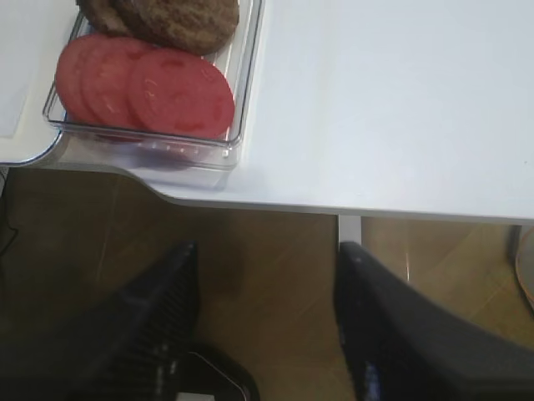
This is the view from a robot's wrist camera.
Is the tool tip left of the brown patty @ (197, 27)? No
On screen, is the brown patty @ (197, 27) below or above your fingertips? Above
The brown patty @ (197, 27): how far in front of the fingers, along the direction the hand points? About 23.9 cm
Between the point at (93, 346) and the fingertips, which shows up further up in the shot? The fingertips
